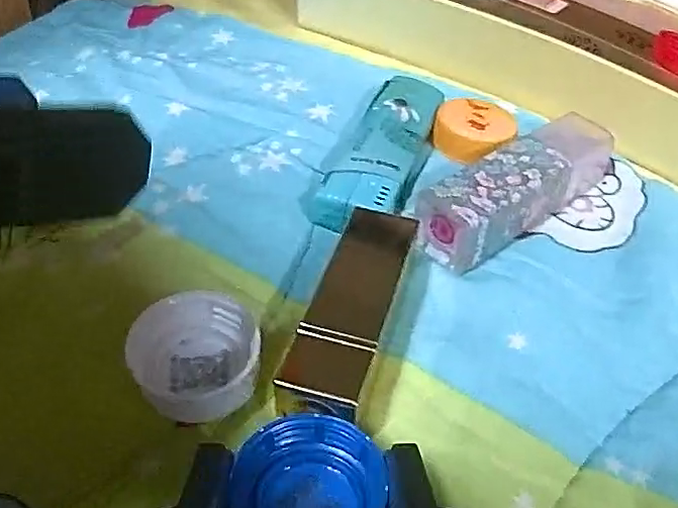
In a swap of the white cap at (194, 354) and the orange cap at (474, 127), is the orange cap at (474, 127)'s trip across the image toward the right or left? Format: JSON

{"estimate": "left"}

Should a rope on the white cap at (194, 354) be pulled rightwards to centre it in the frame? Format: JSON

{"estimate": "yes"}

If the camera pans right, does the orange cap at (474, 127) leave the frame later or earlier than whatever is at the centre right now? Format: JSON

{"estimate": "later"}

